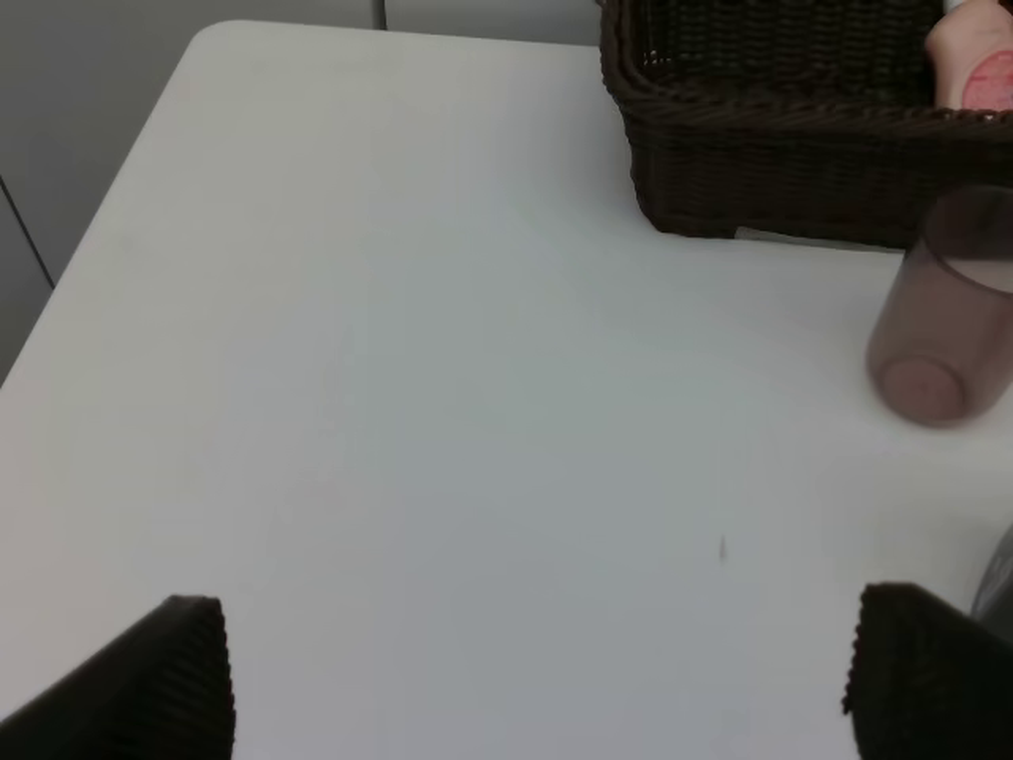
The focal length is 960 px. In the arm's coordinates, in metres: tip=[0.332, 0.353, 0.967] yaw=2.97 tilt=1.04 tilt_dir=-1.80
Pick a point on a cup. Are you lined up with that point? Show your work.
Cup: pixel (944, 325)
Spot straight below the gripper: below the picture
Error right in the picture ≈ 0.198 m
Error up in the picture ≈ 0.211 m
Picture right, in the arm's axes = (cos(yaw), sin(yaw)) = (cos(2.97), sin(2.97)) = (-0.985, 0.171)
Picture up, in the arm's axes = (-sin(yaw), cos(yaw)) = (-0.171, -0.985)
Move = error right × picture right + error up × picture up = 0.198 × (-0.985, 0.171) + 0.211 × (-0.171, -0.985) = (-0.231, -0.174) m
Goal = tip + move = (0.332, 0.353) + (-0.231, -0.174) = (0.101, 0.179) m
Length of the move = √((-0.231)² + (-0.174)²) = 0.289 m
Lined up (within 0.02 m)? 0.289 ≥ 0.02, so no
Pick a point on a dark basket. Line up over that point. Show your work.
Dark basket: pixel (792, 127)
Spot straight below the gripper: below the picture
Error right in the picture ≈ 0.145 m
Error up in the picture ≈ 0.311 m
Picture right, in the arm's axes = (cos(yaw), sin(yaw)) = (cos(2.97), sin(2.97)) = (-0.985, 0.171)
Picture up, in the arm's axes = (-sin(yaw), cos(yaw)) = (-0.171, -0.985)
Move = error right × picture right + error up × picture up = 0.145 × (-0.985, 0.171) + 0.311 × (-0.171, -0.985) = (-0.196, -0.282) m
Goal = tip + move = (0.332, 0.353) + (-0.196, -0.282) = (0.136, 0.071) m
Length of the move = √((-0.196)² + (-0.282)²) = 0.343 m
Lined up before the move (within 0.02 m)? 0.343 ≥ 0.02, so no
